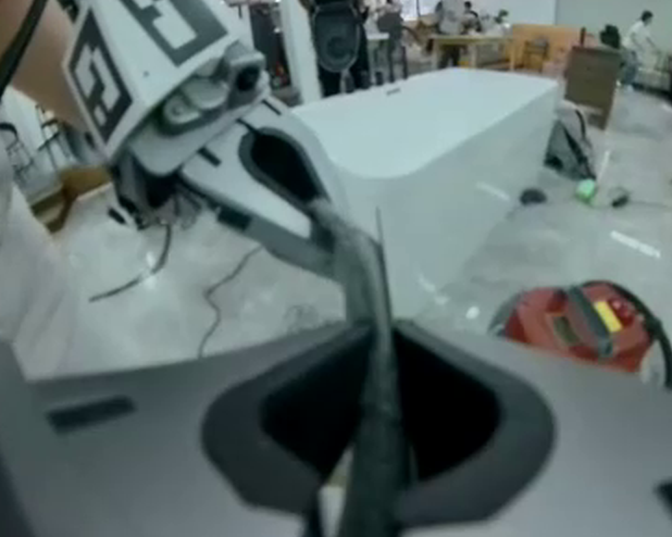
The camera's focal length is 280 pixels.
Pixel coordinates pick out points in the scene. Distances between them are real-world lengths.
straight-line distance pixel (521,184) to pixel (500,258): 454 mm
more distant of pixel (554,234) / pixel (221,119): pixel (554,234)
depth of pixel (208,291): 1192 mm
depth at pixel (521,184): 1144 mm
